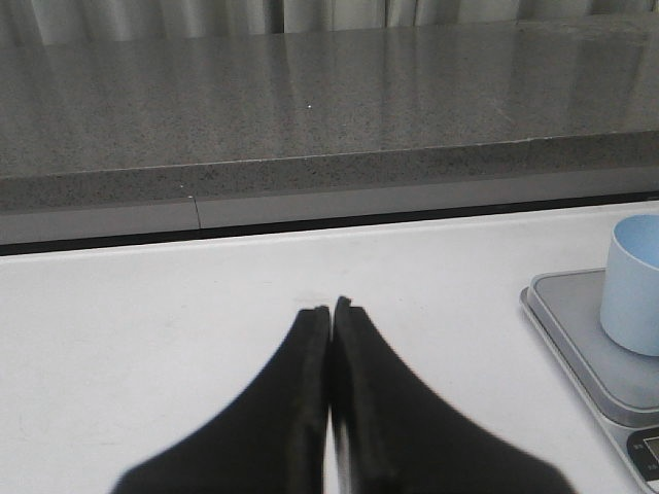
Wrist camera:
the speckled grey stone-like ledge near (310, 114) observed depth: 0.648 m
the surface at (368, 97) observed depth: 0.698 m
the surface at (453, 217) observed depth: 0.608 m
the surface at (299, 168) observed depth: 0.546 m
